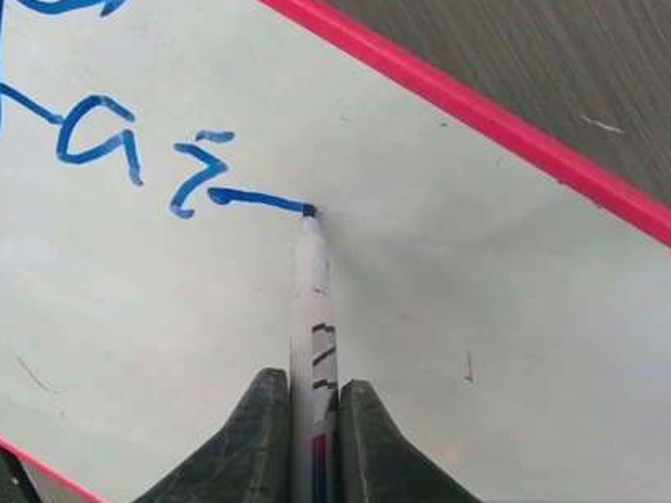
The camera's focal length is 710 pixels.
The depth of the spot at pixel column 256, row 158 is 18.2cm.
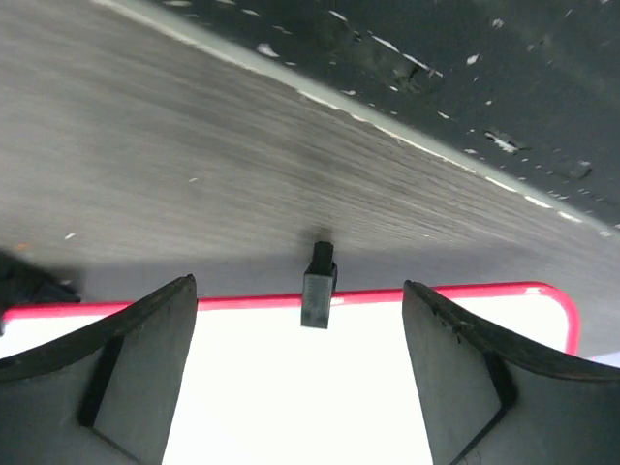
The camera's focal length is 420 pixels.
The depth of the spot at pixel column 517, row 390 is 6.9cm.
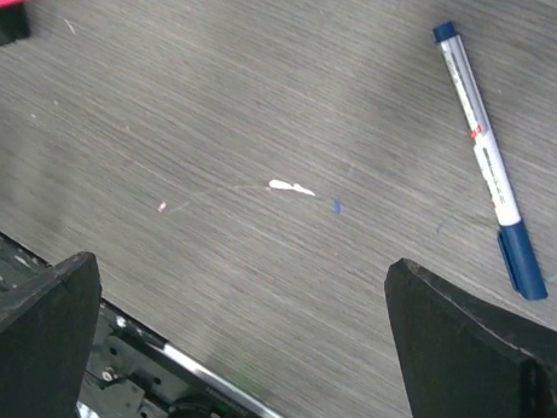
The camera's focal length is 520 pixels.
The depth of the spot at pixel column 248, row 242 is 32.2cm.
